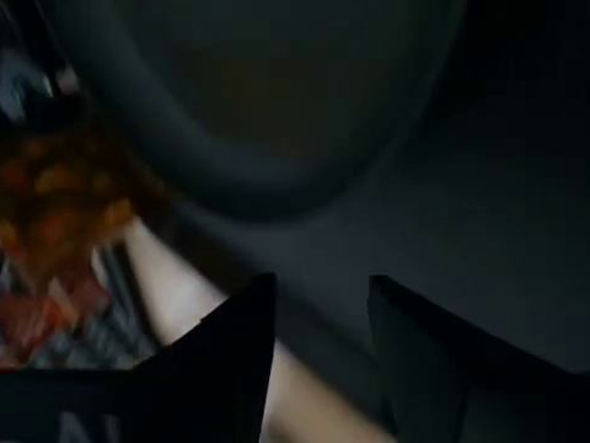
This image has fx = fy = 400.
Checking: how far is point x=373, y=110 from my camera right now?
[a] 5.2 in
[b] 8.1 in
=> [a]
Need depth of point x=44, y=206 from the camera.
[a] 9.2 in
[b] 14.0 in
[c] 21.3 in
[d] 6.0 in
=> [a]
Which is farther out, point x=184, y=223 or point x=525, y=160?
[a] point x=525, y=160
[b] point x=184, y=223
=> [b]
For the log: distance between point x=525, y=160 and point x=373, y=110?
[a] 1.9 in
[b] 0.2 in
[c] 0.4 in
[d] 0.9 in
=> [a]
